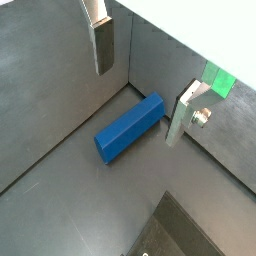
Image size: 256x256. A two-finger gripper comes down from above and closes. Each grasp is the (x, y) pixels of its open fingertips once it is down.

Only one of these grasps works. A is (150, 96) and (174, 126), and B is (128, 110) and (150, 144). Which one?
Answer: B

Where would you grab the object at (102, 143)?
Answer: [[120, 114], [144, 152]]

